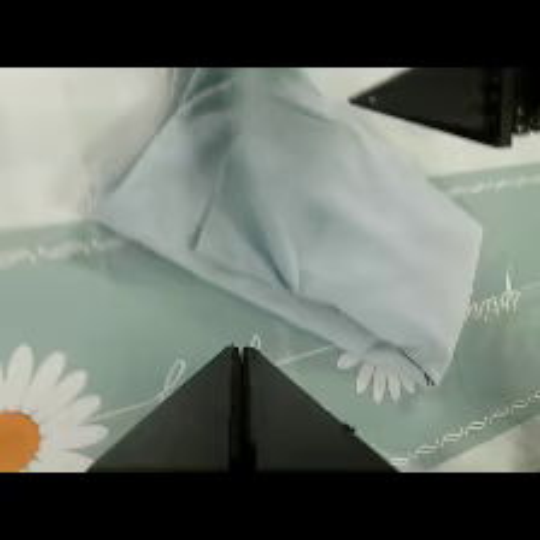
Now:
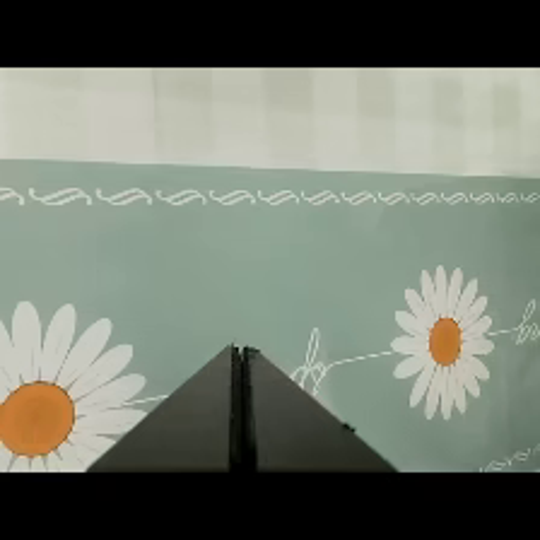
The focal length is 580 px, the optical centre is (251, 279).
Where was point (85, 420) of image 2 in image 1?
[50, 439]
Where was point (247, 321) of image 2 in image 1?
[188, 337]
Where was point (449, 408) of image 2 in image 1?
[398, 391]
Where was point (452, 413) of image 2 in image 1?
[401, 394]
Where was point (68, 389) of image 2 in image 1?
[32, 414]
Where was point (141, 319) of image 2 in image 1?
[90, 347]
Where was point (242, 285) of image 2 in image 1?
[179, 306]
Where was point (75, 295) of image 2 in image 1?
[29, 334]
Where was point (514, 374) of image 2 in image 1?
[460, 352]
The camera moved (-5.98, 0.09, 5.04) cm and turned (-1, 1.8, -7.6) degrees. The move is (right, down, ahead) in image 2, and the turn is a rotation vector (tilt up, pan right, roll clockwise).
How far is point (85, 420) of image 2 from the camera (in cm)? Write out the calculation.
In image 1: (50, 439)
Lens distortion: small
Corrected for the turn = (50, 439) rotated by (1, -1.8, 7.6) degrees = (11, 401)
Disparity in x = 11 - 85 = -74 px
Pixels from centre = 11 - 251 = -240 px
Depth = (focal length × move right - pixels from centre × move ahead) / disparity = (580 × (-5.98) - (-240) × 5.04) / (-74) = (-3468.4 - (-1209.6)) / (-74) = -2258.8 / (-74) = 30.5 cm
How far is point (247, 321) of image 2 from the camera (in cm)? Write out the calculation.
In image 1: (188, 337)
Lens distortion: small
Corrected for the turn = (188, 337) rotated by (1, -1.8, 7.6) degrees = (163, 317)
Disparity in x = 163 - 247 = -84 px
Pixels from centre = 163 - 251 = -88 px
Depth = (focal length × move right - pixels from centre × move ahead) / disparity = (580 × (-5.98) - (-88) × 5.04) / (-84) = (-3468.4 - (-443.52)) / (-84) = -3024.88 / (-84) = 36.0 cm
